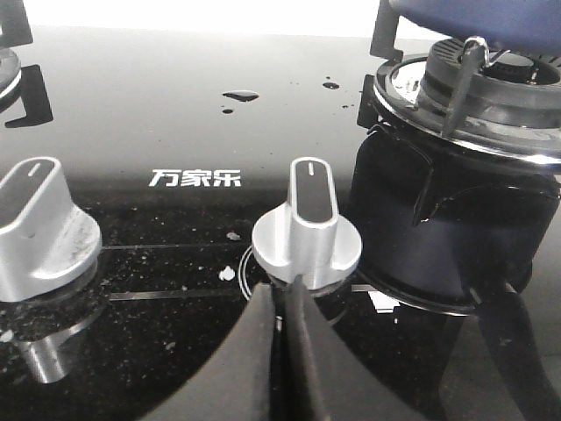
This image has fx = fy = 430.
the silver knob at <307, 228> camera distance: 14 cm.
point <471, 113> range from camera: 28 cm.
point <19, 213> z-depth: 14 cm.
